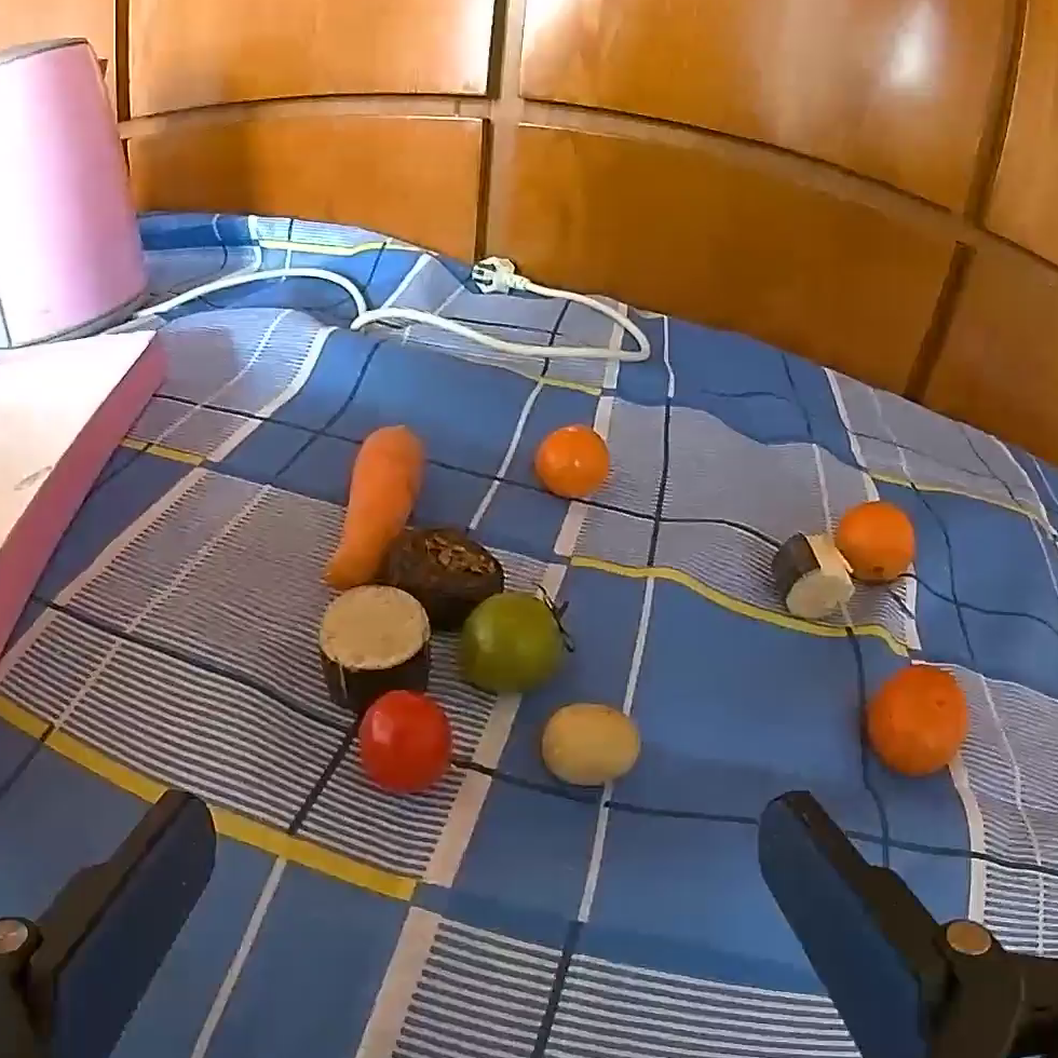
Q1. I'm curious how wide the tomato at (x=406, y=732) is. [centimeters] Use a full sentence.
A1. The tomato at (x=406, y=732) has a width of 2.5 cm.

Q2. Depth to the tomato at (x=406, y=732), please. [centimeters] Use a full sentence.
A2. The range from the camera to the tomato at (x=406, y=732) is 17.3 cm.

